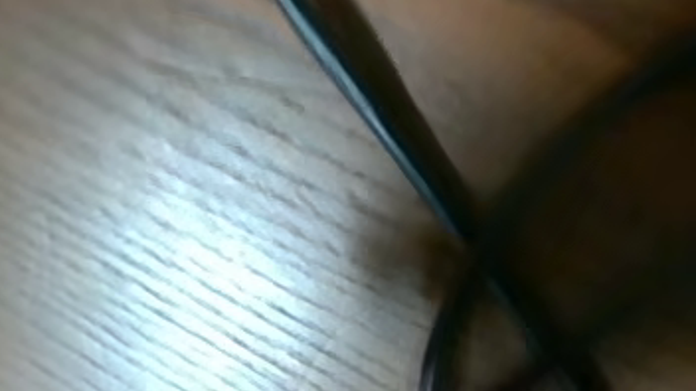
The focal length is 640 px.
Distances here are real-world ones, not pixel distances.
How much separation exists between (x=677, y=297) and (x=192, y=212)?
84mm

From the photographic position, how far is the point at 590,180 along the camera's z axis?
106 mm

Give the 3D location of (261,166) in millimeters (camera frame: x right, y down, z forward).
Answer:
(-16, -5, 116)

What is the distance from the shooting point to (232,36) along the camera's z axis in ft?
0.36

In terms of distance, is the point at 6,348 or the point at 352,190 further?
the point at 6,348

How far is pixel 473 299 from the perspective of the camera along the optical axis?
11.5 centimetres

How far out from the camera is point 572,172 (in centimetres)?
10.7

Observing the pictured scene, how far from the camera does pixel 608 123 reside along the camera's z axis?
0.339 ft

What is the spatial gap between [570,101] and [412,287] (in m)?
0.04

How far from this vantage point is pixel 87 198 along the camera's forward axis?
0.12 m

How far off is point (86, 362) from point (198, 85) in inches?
2.76

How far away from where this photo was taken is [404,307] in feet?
0.39

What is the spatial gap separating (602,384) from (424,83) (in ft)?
0.20

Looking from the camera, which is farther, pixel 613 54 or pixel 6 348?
pixel 6 348

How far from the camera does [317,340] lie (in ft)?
0.41

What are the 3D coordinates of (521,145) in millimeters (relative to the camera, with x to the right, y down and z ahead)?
(27, -8, 107)

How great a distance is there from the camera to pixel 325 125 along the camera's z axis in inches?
4.38

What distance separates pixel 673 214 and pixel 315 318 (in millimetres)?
62

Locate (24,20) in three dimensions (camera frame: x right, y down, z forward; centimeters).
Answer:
(-6.1, -3.3, 11.6)

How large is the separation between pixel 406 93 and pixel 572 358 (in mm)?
54

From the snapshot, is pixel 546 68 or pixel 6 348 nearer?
pixel 546 68
